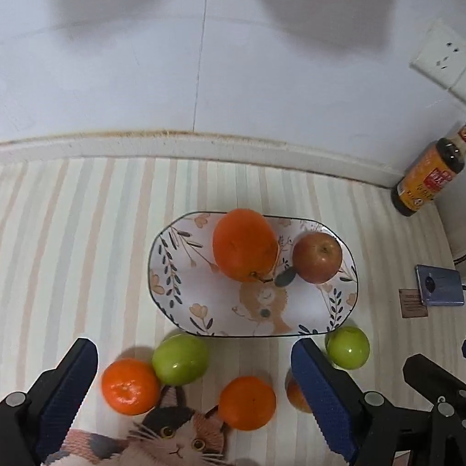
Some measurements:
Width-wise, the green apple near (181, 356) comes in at 2 in.
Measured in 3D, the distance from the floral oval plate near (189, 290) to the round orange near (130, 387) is 5 in.
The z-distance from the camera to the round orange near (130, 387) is 10 in.
